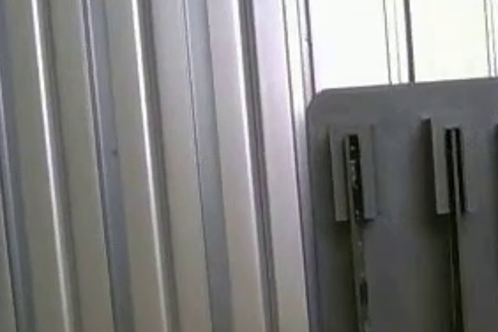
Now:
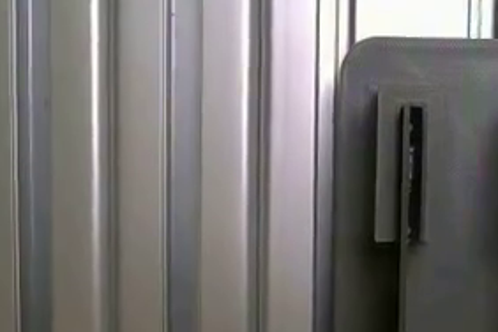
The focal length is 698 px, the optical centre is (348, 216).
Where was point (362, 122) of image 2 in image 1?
[323, 148]
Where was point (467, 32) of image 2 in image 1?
[388, 79]
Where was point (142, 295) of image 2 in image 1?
[190, 274]
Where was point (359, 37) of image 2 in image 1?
[317, 90]
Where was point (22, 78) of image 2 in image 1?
[98, 137]
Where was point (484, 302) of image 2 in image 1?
[415, 256]
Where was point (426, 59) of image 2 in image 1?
[361, 101]
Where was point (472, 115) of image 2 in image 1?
[395, 134]
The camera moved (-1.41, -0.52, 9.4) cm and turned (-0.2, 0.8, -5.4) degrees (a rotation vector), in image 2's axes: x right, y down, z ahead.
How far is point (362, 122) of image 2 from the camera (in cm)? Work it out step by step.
Same point in image 1: (323, 148)
Lens distortion: small
With the camera's turn undone = (323, 148) rotated by (0.2, -0.8, 5.4) degrees = (320, 143)
Disparity in x = 320 - 362 = -42 px
Pixels from centre = 320 - 348 = -28 px
Depth = (focal length · move right - pixels from centre · move ahead) / disparity = (698 · (-1.41) - (-28) · 9.4) / (-42) = (-984.18 - (-263.2)) / (-42) = -720.98 / (-42) = 17.2 cm
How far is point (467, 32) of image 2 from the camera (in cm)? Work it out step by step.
Same point in image 1: (388, 79)
Lens distortion: small
With the camera's turn undone = (388, 79) rotated by (0.2, -0.8, 5.4) degrees = (391, 81)
Disparity in x = 391 - 467 = -76 px
Pixels from centre = 391 - 348 = 43 px
Depth = (focal length · move right - pixels from centre · move ahead) / disparity = (698 · (-1.41) - 43 · 9.4) / (-76) = (-984.18 - 404.2) / (-76) = -1388.38 / (-76) = 18.3 cm
